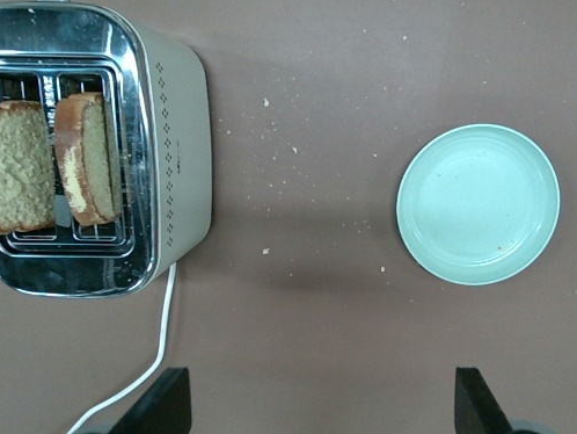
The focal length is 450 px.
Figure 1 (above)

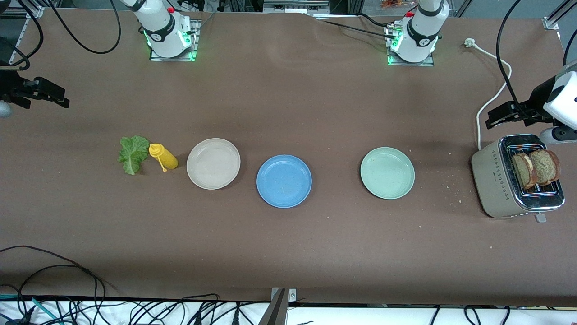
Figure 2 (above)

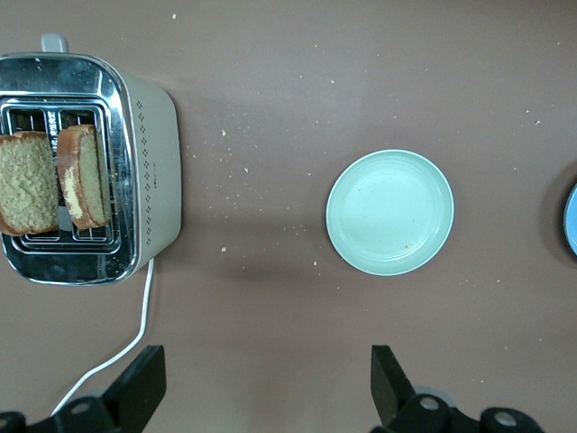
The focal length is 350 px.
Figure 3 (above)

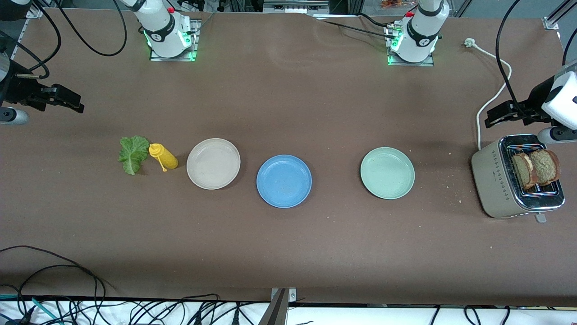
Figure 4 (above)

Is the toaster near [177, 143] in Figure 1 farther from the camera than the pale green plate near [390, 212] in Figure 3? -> no
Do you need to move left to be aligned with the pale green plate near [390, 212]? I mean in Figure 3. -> no
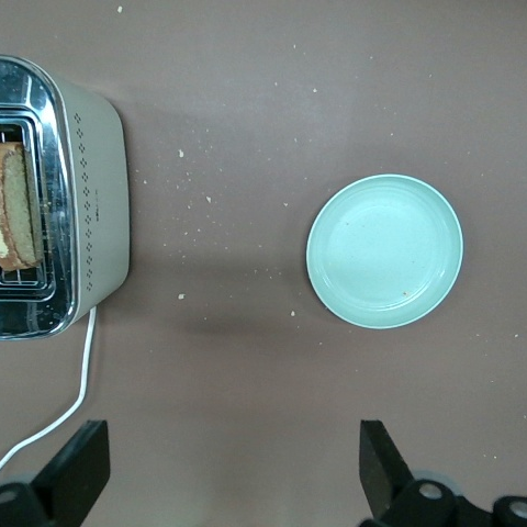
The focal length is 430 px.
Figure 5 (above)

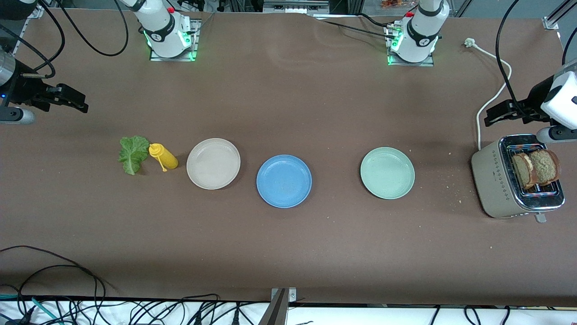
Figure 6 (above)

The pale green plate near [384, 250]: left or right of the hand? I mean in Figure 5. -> right
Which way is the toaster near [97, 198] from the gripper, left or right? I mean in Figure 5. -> left
